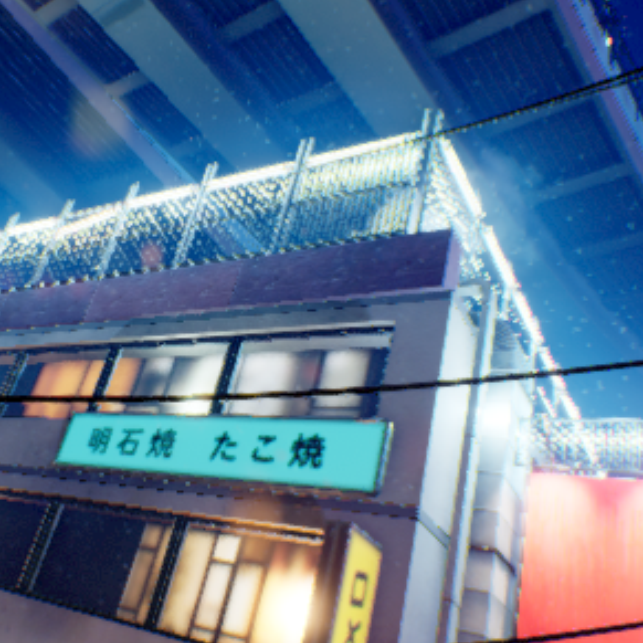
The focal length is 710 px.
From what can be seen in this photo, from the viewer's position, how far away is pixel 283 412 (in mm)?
10780

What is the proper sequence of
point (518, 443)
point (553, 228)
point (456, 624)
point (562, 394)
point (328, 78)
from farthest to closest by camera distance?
point (553, 228)
point (328, 78)
point (562, 394)
point (518, 443)
point (456, 624)

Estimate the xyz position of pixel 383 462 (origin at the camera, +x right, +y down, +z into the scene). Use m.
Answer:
(0.66, 1.73, 8.87)

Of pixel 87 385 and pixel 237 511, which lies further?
pixel 87 385

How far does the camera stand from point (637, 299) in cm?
3066

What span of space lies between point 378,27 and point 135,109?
10.8 metres

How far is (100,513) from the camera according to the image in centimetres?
1127

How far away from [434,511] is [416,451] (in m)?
0.74

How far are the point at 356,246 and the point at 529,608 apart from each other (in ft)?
17.6

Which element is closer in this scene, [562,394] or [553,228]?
[562,394]

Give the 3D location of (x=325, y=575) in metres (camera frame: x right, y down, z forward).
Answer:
(-0.02, 2.68, 7.52)

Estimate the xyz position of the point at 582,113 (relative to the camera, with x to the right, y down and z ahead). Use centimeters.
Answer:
(764, -633, 2389)

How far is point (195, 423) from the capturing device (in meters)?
10.5

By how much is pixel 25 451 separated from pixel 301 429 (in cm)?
561

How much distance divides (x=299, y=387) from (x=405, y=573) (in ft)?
11.7

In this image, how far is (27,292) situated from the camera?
1472 centimetres

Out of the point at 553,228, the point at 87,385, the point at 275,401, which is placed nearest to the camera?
the point at 275,401

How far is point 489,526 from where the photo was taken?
30.8 ft

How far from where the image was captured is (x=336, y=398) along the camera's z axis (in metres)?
10.5

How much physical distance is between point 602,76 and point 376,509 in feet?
63.0

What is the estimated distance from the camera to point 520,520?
9.57 metres

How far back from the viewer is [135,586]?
10.2 metres

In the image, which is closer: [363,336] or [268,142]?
[363,336]
